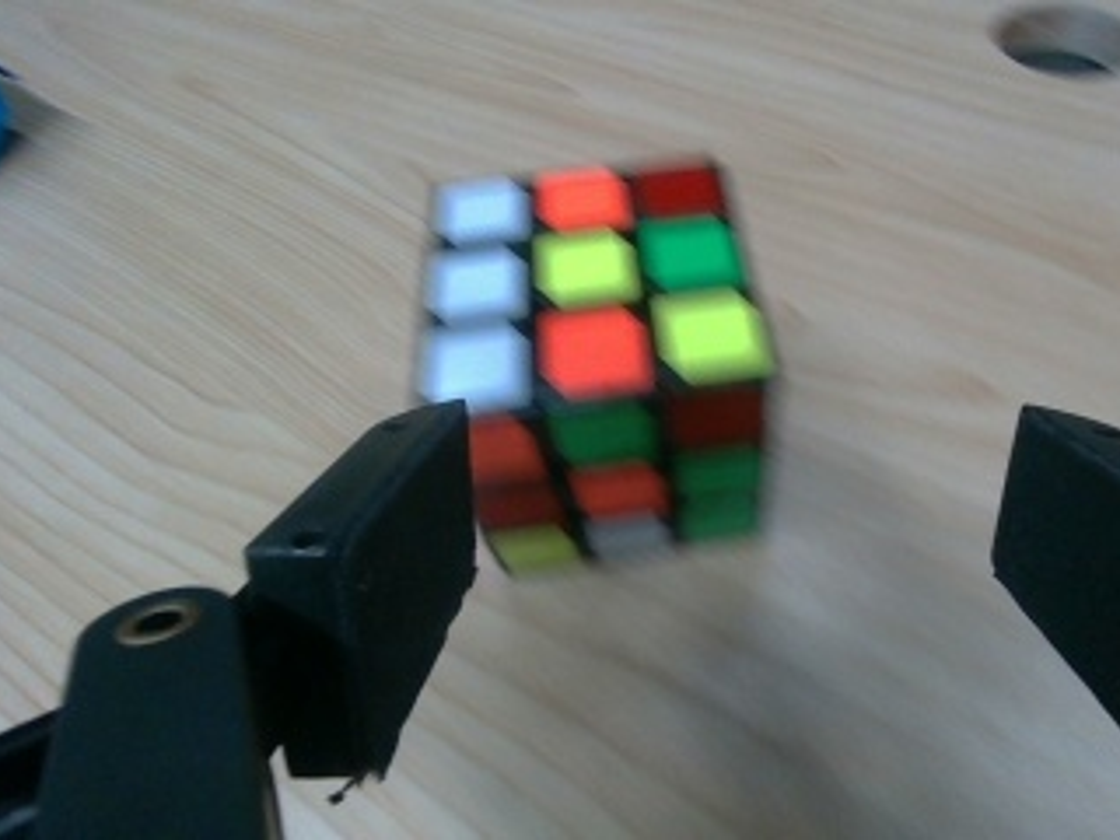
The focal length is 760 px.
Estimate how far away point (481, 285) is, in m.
0.128
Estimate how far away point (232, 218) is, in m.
0.233
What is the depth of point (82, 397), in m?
0.195
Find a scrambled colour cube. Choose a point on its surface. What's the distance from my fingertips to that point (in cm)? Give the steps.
Where the fingertips would meet: pixel (720, 477), depth ≈ 11.2 cm
Scrambled colour cube: pixel (600, 358), depth ≈ 11.7 cm
Ahead = object depth - fingertip depth = 11.7 - 11.2 = 0.5 cm
Right of the fingertips ≈ -1.8 cm
Down from the fingertips ≈ -1.8 cm
Straight-line distance = sqrt(ahead^2 + right^2 + down^2) = sqrt(0.5^2 + (-1.8)^2 + (-1.8)^2) = 2.6 cm
